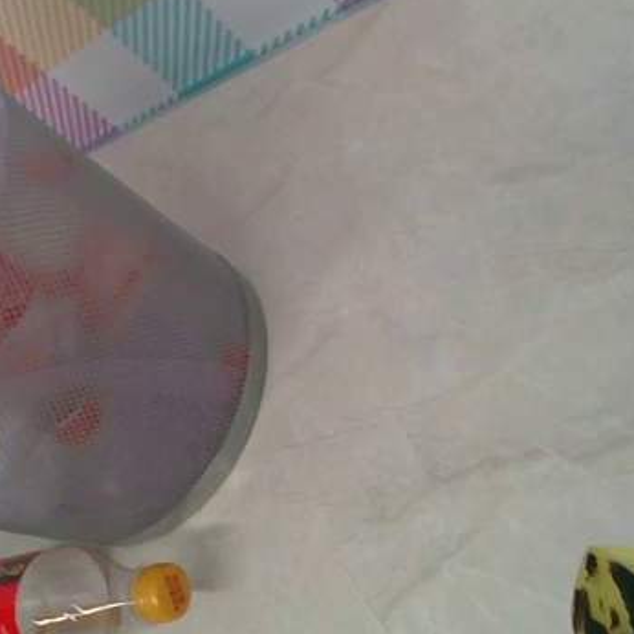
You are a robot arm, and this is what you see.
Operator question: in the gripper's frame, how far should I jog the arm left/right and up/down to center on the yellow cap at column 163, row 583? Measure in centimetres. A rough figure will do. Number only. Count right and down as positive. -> [-3, 22]
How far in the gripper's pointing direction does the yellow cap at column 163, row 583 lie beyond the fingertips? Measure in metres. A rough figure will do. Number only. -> 0.21
